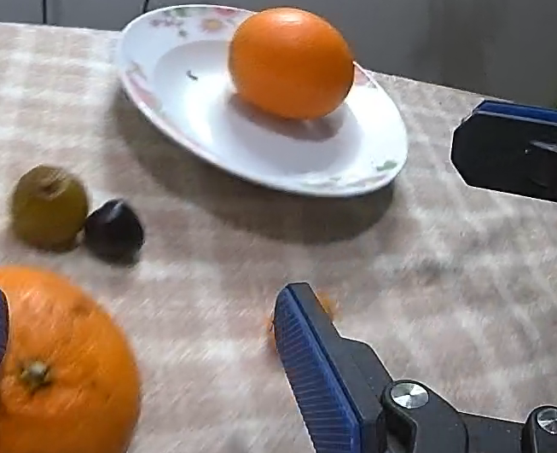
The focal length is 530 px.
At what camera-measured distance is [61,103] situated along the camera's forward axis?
0.871 feet

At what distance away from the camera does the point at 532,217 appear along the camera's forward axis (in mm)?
378

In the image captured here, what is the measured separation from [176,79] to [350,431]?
0.264m

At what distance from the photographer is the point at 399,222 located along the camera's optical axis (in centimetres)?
30.7

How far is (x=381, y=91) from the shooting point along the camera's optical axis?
0.339 metres

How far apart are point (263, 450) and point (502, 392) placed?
0.448 ft

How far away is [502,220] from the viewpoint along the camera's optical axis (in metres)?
0.357

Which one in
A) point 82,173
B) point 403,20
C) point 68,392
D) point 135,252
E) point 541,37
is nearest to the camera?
point 68,392

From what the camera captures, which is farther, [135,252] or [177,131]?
[177,131]

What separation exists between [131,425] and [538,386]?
22.6 cm

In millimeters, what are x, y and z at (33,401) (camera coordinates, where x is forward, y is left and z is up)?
(111, 56, -44)

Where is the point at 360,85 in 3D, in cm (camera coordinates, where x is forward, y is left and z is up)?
(34.4, -5.8, 9.2)

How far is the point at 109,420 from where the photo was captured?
0.124m

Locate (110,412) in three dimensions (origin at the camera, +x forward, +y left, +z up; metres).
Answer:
(0.125, 0.041, -0.049)

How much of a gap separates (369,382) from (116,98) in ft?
0.806

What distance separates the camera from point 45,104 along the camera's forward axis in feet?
0.848

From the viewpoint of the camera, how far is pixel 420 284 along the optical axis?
0.910 feet

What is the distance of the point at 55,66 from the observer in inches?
11.23

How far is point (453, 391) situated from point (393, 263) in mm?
78

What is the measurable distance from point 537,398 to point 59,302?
0.248 metres

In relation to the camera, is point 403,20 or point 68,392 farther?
point 403,20

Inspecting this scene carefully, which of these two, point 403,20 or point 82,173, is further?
point 403,20

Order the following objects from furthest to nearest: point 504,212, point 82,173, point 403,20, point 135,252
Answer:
point 403,20, point 504,212, point 82,173, point 135,252
